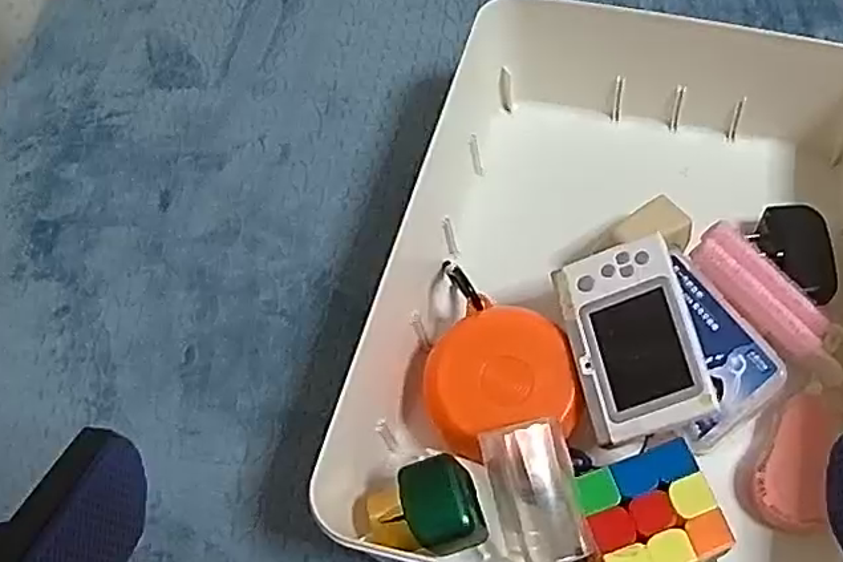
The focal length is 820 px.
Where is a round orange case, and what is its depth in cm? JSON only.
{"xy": [501, 384], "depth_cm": 37.1}
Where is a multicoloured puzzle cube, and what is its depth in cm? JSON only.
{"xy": [651, 514], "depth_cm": 31.9}
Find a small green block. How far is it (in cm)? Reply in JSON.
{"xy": [441, 501], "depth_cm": 32.2}
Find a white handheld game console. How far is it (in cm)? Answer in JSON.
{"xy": [633, 342], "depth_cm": 36.5}
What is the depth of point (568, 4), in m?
0.461
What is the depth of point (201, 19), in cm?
60.2
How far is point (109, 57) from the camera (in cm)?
58.3
